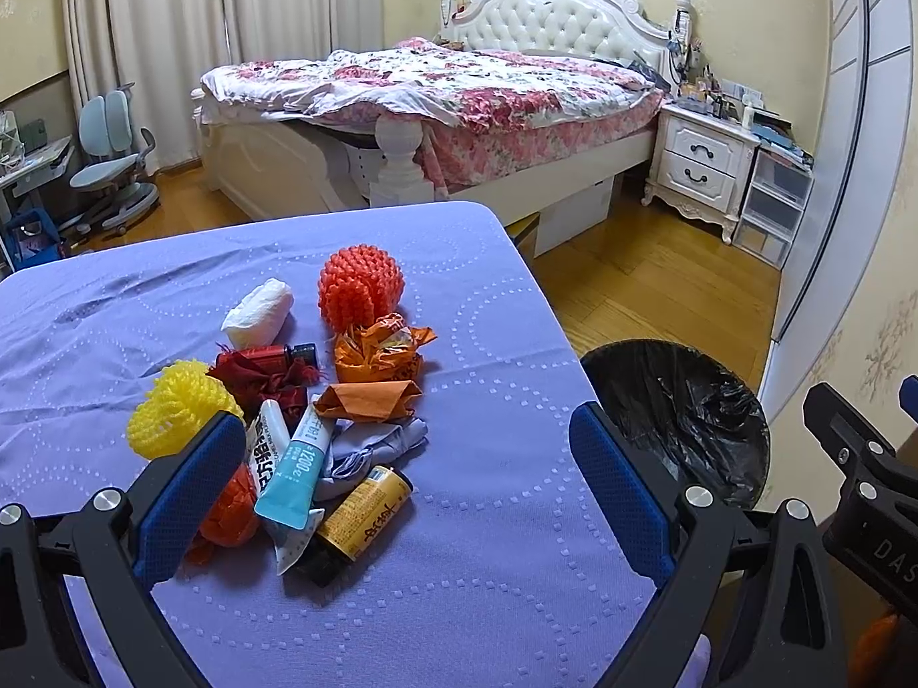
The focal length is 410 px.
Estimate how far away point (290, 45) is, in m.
2.587
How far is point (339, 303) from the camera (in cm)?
27.0
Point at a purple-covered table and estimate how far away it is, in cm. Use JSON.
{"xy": [467, 584], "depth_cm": 15.9}
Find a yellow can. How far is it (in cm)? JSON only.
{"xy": [363, 513], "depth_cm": 17.3}
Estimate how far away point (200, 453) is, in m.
0.085
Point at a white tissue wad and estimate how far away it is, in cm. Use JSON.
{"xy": [260, 307], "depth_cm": 28.2}
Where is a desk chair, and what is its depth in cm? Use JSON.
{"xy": [112, 162], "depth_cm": 184.1}
